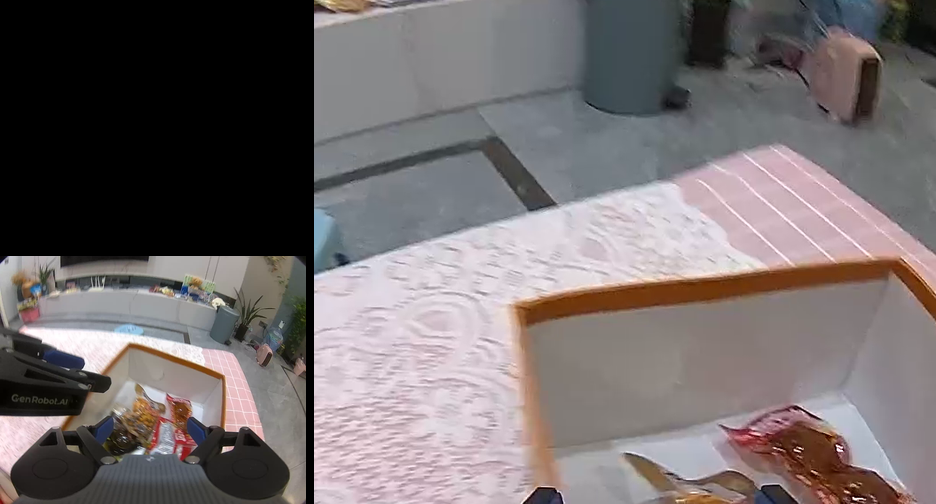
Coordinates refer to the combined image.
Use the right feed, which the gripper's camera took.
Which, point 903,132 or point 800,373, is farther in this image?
point 903,132

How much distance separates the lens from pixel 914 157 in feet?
5.306

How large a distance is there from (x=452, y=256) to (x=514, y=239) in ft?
0.167

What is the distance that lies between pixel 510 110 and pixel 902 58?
5.003 ft

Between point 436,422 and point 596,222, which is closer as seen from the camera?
point 436,422

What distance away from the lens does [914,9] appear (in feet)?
7.740

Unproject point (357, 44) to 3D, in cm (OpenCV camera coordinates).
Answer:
(-61.9, -49.9, 140.9)

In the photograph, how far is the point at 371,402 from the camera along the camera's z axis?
378mm

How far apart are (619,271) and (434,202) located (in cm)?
91.4

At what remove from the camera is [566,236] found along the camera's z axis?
52.8 cm

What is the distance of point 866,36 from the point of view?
2.147m

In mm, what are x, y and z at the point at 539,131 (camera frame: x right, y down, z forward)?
(-204, -292, 1569)

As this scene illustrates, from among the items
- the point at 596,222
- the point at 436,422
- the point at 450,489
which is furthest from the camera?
the point at 596,222

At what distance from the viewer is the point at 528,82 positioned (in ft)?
5.538

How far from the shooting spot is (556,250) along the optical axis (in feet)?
1.682

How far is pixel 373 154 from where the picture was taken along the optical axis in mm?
1461

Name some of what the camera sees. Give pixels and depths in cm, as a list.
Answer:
- orange-rimmed box [913, 373]: 33.7 cm

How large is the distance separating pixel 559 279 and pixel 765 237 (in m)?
0.181
